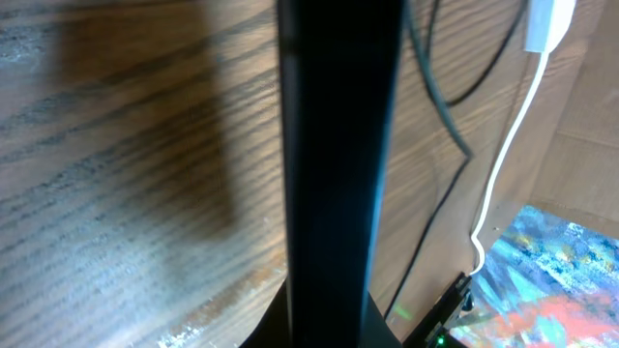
| farther target (the spot at (229, 303), the spot at (69, 23)) | spot at (229, 303) |
| the spot at (395, 250) camera depth (cm) | 32.2 |
| extra camera distance the spot at (546, 148) compared to the spot at (436, 68) (cm) | 49.6 |
| the spot at (557, 168) camera range (cm) | 76.7 |
| est. distance the spot at (436, 68) to the spot at (395, 250) (cm) | 18.0 |
| the spot at (90, 139) distance from viewpoint (cm) | 10.3 |
